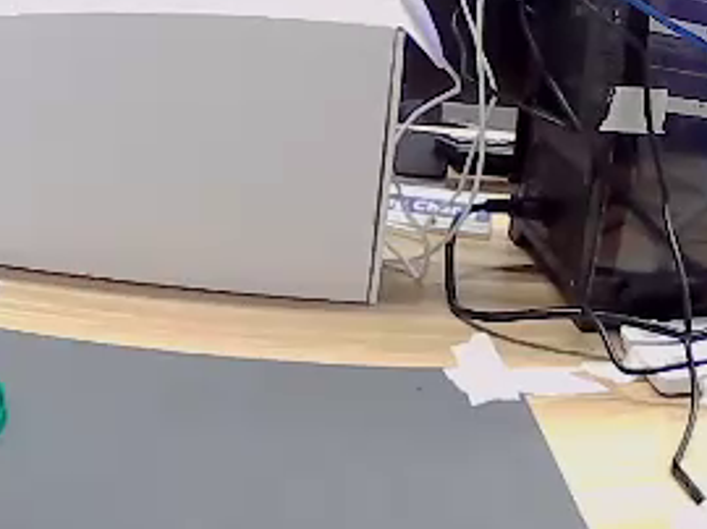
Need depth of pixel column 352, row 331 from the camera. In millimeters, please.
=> 483
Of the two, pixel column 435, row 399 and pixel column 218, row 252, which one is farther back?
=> pixel column 218, row 252
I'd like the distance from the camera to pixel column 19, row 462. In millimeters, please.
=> 301
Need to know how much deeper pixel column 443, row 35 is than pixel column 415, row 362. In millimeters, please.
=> 147
